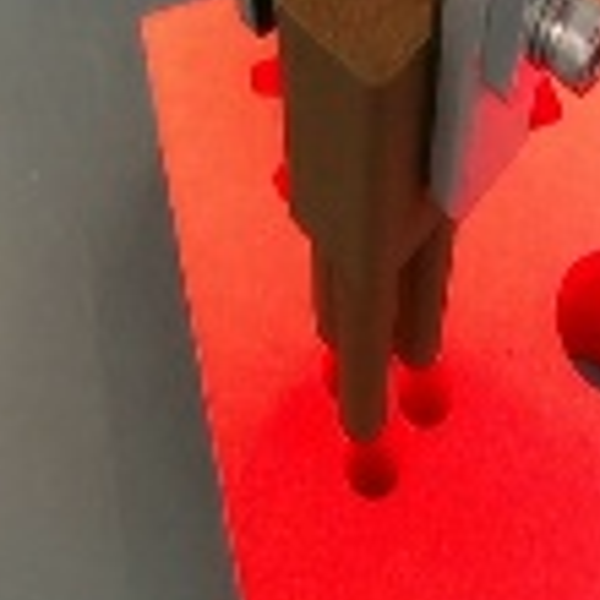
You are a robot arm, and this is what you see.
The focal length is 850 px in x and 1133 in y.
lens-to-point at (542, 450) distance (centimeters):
22
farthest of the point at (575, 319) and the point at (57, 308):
point at (57, 308)
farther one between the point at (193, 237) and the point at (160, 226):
point at (160, 226)
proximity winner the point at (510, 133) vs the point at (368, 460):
point at (510, 133)
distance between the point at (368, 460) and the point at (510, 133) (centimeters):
11
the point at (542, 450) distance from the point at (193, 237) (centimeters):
10
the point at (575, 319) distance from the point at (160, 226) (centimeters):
14
